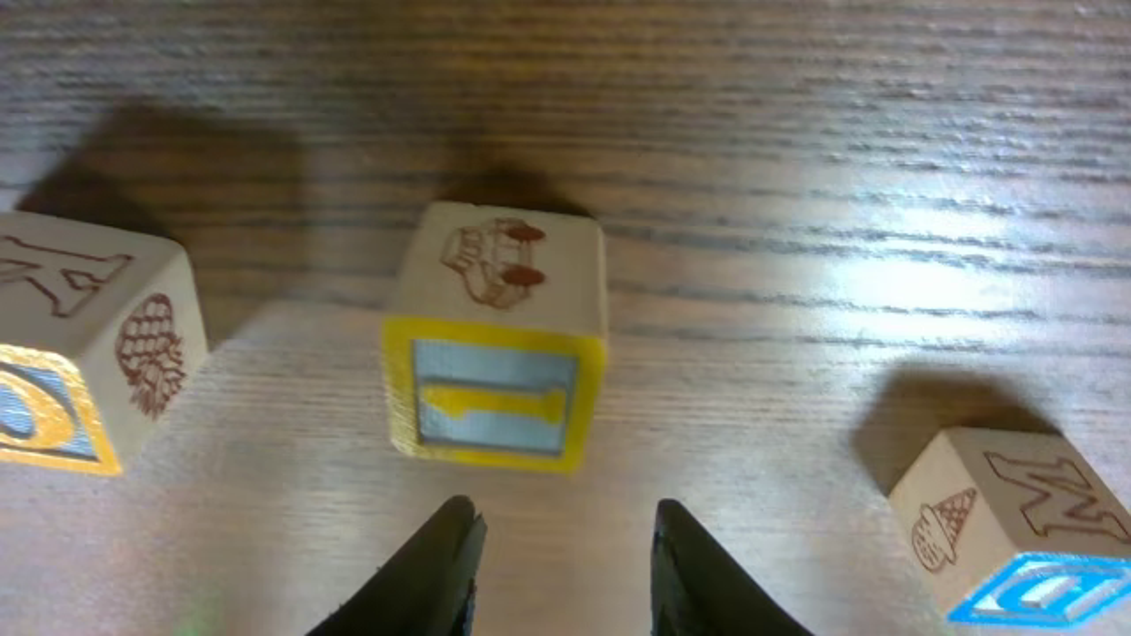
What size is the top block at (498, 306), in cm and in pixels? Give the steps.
True span ≈ 4.1 cm
Endpoints: (482, 464), (508, 209)
Span in the image = √((508 − 482)² + (464 − 209)²) = 256 px
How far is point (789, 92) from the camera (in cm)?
8.4
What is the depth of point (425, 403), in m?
0.08
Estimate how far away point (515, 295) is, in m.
0.08
